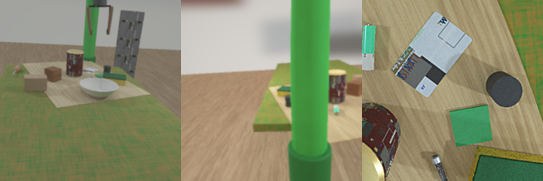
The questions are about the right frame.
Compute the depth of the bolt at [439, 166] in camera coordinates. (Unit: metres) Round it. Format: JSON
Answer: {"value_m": 0.31}
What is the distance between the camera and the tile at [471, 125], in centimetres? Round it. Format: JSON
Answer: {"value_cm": 30}
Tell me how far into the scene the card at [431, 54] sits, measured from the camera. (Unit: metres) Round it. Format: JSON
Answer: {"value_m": 0.29}
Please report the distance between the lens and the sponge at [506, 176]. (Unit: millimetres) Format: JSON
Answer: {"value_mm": 293}
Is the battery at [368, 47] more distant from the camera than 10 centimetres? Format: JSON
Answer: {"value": true}
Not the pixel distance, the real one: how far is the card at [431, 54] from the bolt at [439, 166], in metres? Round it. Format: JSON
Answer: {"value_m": 0.14}
